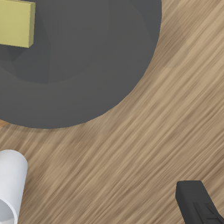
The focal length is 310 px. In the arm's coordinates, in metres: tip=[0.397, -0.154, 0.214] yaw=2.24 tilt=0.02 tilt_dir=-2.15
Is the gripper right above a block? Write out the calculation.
Block: at (15, 23)
Spot straight below the gripper: (86, 55)
Gap right in the picture ≈ -0.069 m
Gap up in the picture ≈ 0.039 m
Picture right, in the arm's axes = (cos(yaw), sin(yaw)) = (cos(2.24), sin(2.24)) = (-0.620, 0.784)
Picture up, in the arm's axes = (-sin(yaw), cos(yaw)) = (-0.784, -0.620)
Move = gap right × picture right + gap up × picture up = -0.069 × (-0.620, 0.784) + 0.039 × (-0.784, -0.620) = (0.012, -0.078) m
New position = tip + move = (0.397, -0.154) + (0.012, -0.078) = (0.409, -0.232) m
Length of the move = √(0.012² + (-0.078)²) = 0.079 m
Lined up (within 0.02 m)? 0.079 ≥ 0.02, so no
